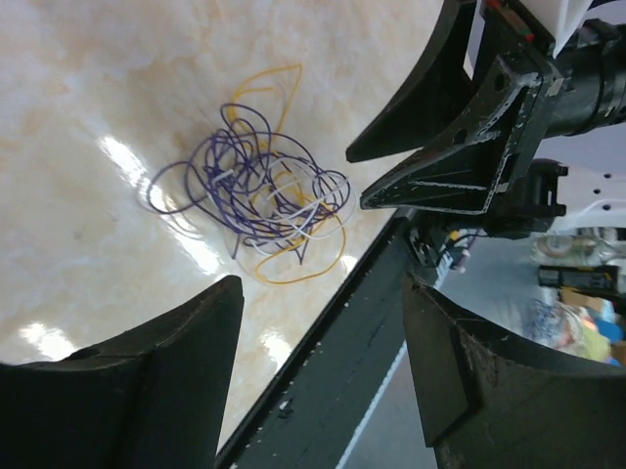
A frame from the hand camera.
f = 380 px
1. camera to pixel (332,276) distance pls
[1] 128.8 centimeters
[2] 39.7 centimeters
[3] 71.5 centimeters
[2] 39.7 centimeters
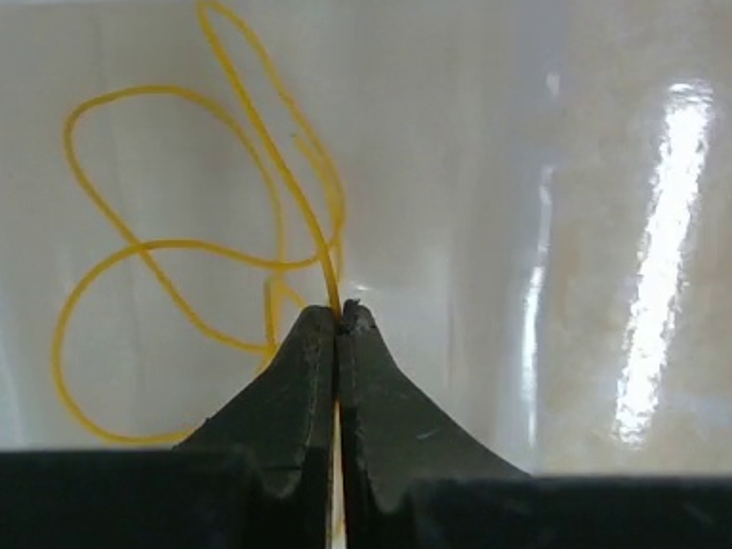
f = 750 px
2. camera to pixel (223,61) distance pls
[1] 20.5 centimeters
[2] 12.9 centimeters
[1] 20.5 centimeters
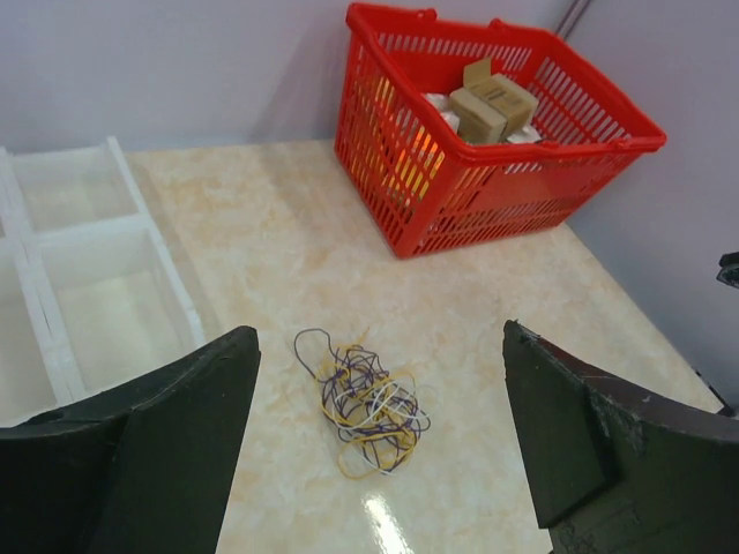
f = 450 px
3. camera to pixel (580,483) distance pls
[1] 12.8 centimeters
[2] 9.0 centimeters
[2] 9.0 centimeters
